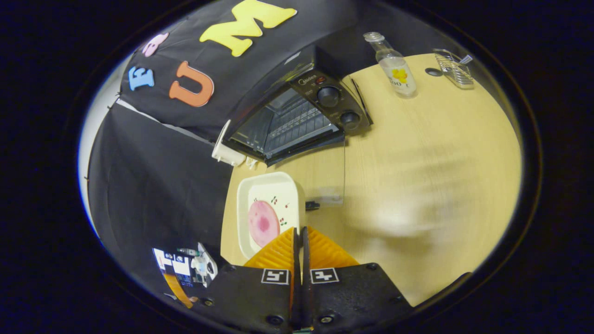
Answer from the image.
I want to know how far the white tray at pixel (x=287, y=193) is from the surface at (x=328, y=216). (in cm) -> Straight line: 15.1 centimeters.
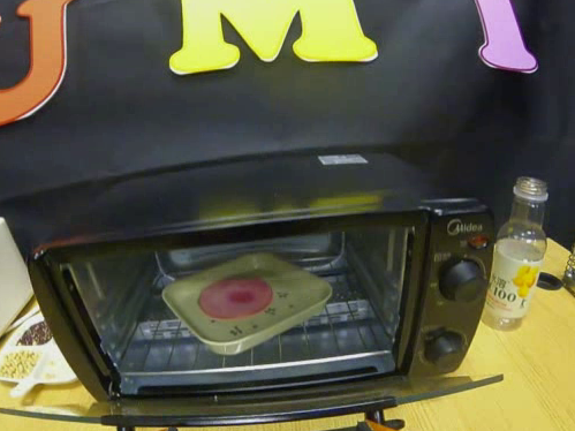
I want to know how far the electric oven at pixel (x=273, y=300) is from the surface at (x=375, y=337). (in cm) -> Straight line: 10.3 centimeters.
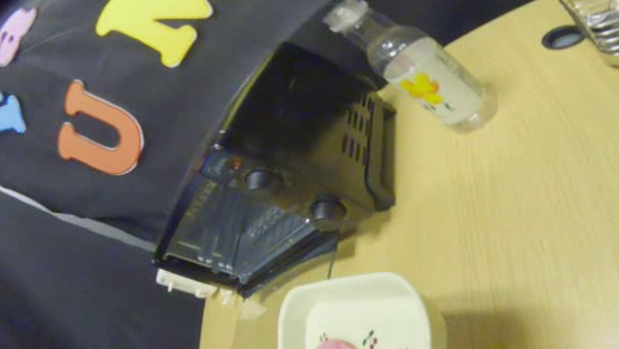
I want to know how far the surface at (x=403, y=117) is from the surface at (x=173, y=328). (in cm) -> Straight line: 113.7 centimeters.
